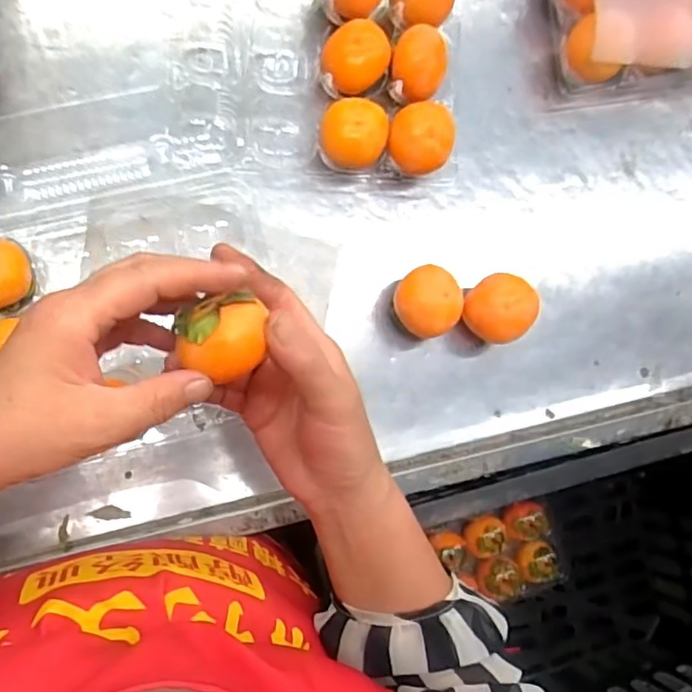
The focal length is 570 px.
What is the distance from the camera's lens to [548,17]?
55.5cm

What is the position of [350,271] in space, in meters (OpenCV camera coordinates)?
(0.000, -0.057, 0.490)

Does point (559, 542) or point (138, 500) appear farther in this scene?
point (559, 542)

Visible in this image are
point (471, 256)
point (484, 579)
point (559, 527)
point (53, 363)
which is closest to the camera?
point (53, 363)

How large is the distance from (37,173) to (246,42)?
19.1 centimetres

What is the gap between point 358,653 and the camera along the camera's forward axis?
1.051 ft

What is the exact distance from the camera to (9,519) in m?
0.387

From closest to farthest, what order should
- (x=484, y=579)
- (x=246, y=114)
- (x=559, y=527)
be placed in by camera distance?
(x=246, y=114) → (x=484, y=579) → (x=559, y=527)

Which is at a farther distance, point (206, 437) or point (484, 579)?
point (484, 579)

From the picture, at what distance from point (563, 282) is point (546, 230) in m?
0.046

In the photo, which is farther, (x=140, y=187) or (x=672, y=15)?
(x=672, y=15)

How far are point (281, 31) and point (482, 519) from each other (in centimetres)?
55.0

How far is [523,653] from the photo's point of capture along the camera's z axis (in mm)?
725

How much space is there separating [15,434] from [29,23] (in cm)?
35.1

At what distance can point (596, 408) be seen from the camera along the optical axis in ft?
1.780

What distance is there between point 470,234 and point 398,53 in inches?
5.80

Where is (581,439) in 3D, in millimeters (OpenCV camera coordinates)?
(190, 83, 511)

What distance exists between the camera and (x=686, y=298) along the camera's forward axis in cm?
59.3

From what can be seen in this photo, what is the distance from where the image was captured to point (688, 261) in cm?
59.8

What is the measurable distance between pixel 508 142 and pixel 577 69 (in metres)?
0.072

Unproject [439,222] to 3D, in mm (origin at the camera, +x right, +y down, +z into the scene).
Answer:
(72, -97, 516)

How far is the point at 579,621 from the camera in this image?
751mm

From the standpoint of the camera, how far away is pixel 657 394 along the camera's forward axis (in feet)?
1.834
